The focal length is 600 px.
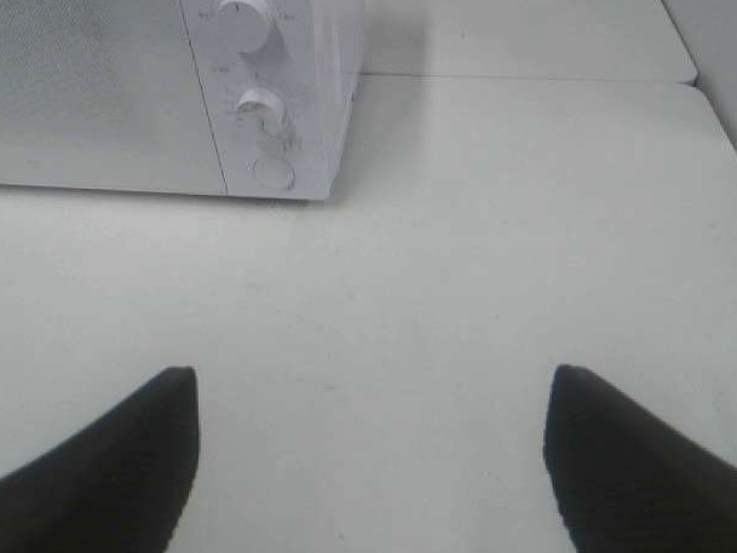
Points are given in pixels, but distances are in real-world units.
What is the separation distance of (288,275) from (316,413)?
5.15 inches

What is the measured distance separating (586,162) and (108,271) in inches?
17.83

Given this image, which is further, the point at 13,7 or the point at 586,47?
the point at 586,47

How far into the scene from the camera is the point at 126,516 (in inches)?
3.53

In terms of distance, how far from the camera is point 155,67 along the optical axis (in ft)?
1.499

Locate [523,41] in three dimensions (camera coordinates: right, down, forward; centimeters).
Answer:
(19.4, -29.5, 75.0)

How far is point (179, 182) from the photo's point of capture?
0.541 m

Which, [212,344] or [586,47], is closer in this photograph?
[212,344]

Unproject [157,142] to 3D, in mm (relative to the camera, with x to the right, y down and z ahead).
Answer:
(-178, -114, 510)

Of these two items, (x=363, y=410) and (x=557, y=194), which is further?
(x=557, y=194)

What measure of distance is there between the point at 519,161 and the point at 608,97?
16.1 centimetres

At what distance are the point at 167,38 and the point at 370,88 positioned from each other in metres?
0.297

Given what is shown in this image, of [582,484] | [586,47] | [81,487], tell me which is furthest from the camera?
[586,47]

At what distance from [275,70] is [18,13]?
188mm

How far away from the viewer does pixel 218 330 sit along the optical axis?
1.537 ft

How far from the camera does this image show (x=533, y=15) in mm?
796

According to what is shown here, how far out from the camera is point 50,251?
531 mm

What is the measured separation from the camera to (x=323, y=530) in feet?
1.209

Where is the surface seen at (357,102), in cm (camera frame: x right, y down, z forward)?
(-1.2, -19.6, 67.3)

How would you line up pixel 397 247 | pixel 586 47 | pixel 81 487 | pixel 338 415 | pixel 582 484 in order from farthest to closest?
pixel 586 47 → pixel 397 247 → pixel 338 415 → pixel 582 484 → pixel 81 487

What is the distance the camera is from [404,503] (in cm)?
37.6

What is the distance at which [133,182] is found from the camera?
0.547m

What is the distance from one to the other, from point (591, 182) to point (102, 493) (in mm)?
562
